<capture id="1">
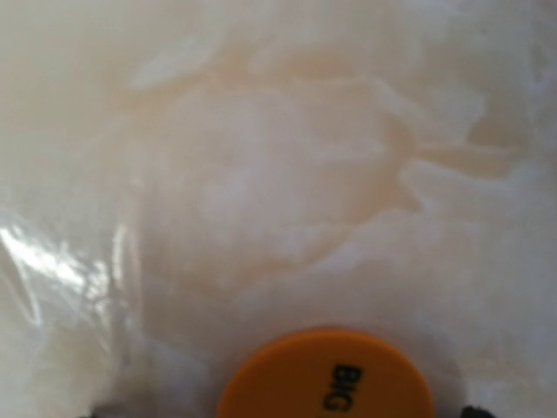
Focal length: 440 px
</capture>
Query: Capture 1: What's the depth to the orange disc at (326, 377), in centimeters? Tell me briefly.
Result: 8.9 cm from the camera.
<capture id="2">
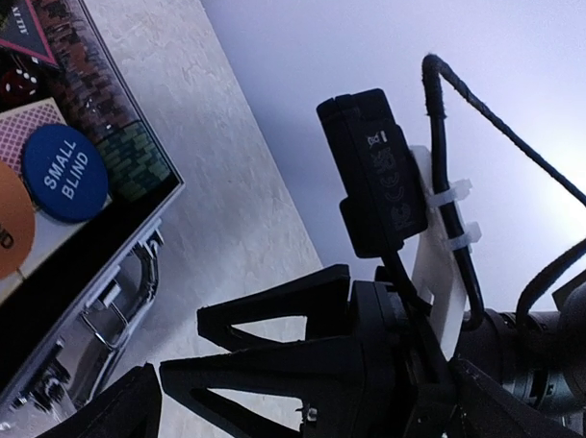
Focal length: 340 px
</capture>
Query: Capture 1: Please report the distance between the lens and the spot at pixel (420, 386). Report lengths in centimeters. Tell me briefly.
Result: Looks like 9.0 cm.
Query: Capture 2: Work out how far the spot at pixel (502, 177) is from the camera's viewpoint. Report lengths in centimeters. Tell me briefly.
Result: Somewhere near 52.5 cm.
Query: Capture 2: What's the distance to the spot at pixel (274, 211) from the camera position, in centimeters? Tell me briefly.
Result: The camera is 41.8 cm from the spot at pixel (274, 211).
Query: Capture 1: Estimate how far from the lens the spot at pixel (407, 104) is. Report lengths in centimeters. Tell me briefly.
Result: Around 8.4 cm.
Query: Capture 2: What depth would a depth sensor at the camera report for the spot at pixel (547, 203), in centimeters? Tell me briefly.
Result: It's 51.4 cm away.
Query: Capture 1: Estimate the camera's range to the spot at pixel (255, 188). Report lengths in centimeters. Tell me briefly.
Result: That's 8.6 cm.
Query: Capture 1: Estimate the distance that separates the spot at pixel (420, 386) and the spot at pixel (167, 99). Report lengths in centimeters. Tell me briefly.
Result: Around 7.9 cm.
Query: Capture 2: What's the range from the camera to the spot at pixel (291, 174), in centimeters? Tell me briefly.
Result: Roughly 59.7 cm from the viewpoint.
